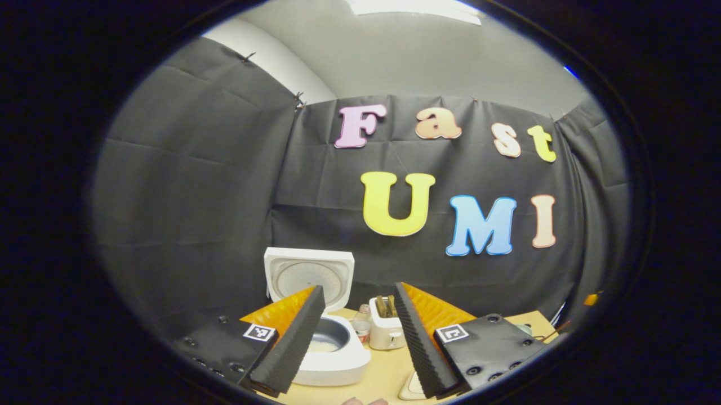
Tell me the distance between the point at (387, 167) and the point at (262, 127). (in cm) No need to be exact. 80cm
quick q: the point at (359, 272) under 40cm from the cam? no
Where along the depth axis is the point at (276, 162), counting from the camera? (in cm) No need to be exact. 103cm
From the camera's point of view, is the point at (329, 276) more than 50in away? no
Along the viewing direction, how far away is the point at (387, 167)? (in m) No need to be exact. 0.91m
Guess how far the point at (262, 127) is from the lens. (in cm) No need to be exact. 88cm
